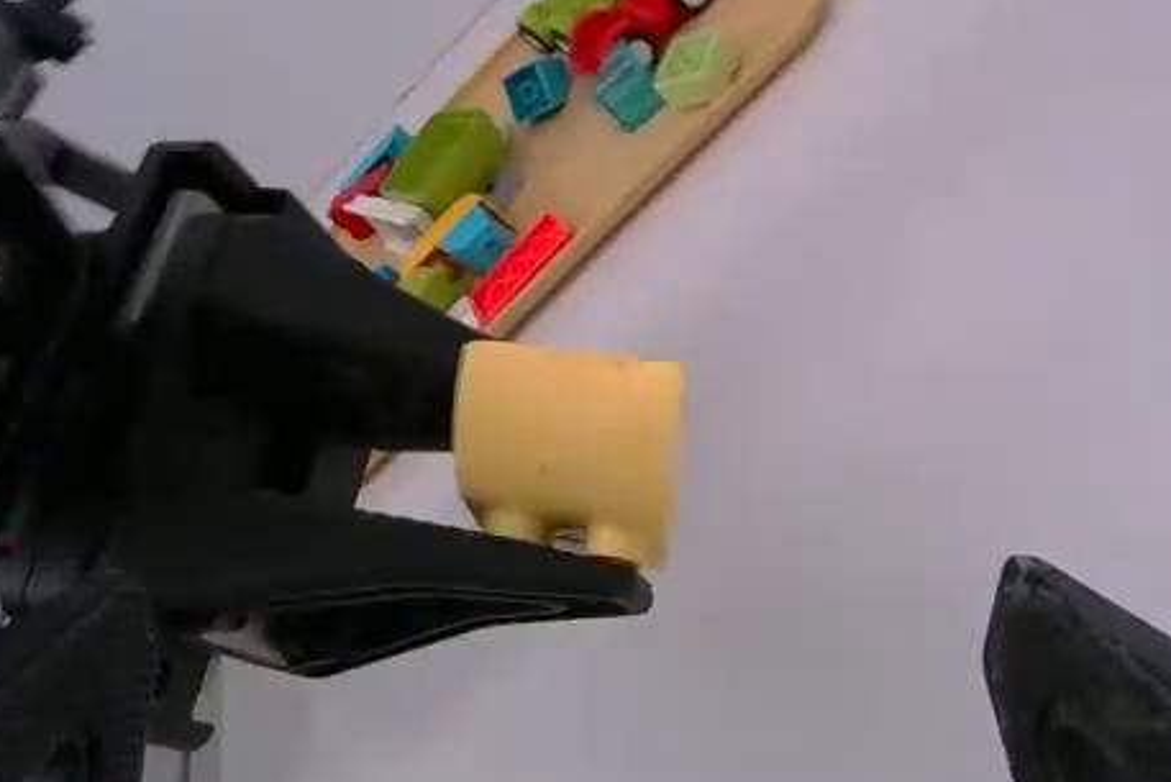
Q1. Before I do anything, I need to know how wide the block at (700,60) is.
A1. 4cm

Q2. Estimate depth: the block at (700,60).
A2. 49cm

